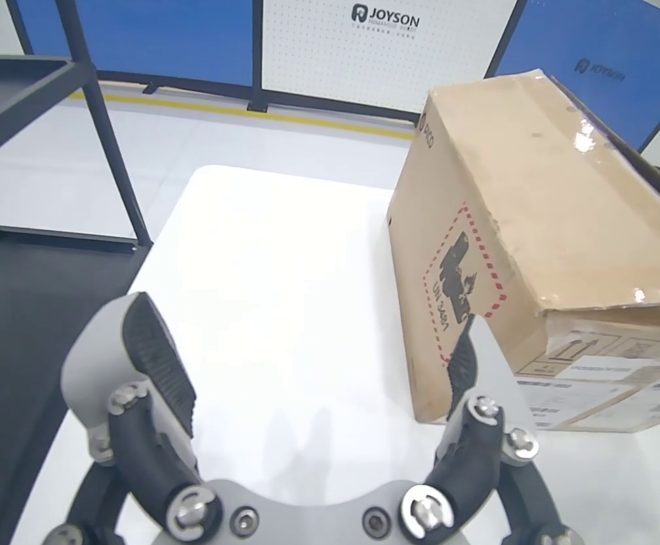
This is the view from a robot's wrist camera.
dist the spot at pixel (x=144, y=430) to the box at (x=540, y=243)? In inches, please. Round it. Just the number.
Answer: 8
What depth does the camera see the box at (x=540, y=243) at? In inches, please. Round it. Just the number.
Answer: 7
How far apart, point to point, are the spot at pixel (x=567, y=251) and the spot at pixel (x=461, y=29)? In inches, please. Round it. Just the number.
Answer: 93
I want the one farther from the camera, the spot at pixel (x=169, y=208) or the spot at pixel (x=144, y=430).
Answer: spot at pixel (x=169, y=208)
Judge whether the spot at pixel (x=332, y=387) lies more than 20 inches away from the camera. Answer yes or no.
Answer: no
